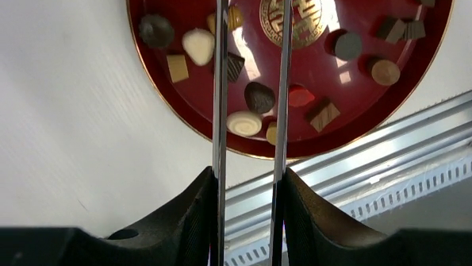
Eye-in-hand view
Which way, left or right, is the wrong direction to pan the camera to centre the gold emblem at <309, 24>?
left

Would you agree or disagree that, from the camera's view, the gold emblem at <309, 24> is not on the gripper's left?
agree

